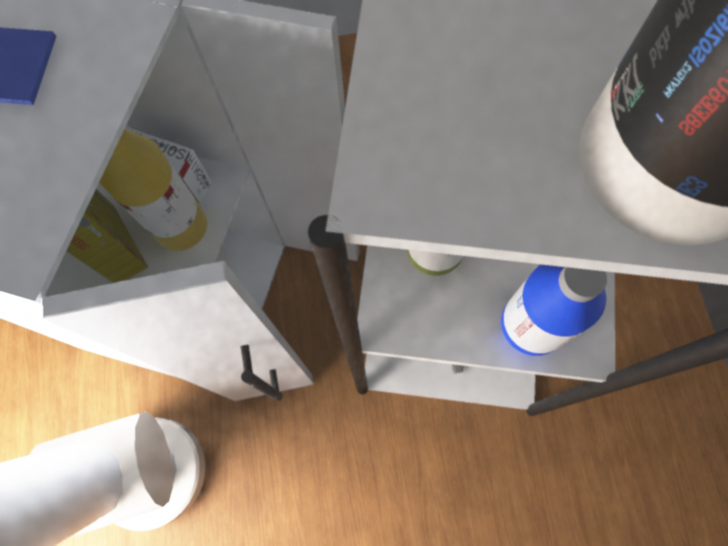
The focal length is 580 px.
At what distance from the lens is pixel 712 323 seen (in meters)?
0.85

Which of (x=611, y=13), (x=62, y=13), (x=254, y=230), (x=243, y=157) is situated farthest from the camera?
(x=254, y=230)

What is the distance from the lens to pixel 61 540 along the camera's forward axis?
19.57 inches

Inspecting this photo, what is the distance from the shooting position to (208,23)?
440 mm

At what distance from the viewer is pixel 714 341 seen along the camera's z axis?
357 millimetres

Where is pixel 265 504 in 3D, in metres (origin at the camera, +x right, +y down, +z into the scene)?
(-0.135, 0.317, 0.788)

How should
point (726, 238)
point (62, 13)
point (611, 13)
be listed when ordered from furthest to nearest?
point (62, 13) → point (611, 13) → point (726, 238)

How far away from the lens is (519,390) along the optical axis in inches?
32.09

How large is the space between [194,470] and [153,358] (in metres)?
0.33

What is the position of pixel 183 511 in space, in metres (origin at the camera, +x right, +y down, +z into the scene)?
(-0.242, 0.320, 0.770)

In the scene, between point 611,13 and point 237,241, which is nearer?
point 611,13

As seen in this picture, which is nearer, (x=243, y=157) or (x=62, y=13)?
(x=62, y=13)

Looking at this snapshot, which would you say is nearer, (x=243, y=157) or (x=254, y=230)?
(x=243, y=157)

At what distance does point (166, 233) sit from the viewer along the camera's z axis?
58.6 centimetres

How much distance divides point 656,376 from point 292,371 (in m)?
0.41

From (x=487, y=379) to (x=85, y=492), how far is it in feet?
1.72

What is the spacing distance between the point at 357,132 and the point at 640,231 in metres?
0.14

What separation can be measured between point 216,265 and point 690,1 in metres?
0.28

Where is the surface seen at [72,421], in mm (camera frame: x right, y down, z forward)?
(-420, 214, 830)

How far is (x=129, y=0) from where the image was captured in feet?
1.41

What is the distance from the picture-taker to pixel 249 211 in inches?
31.26

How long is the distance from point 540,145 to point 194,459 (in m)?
0.67

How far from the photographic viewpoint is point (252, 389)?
769 millimetres
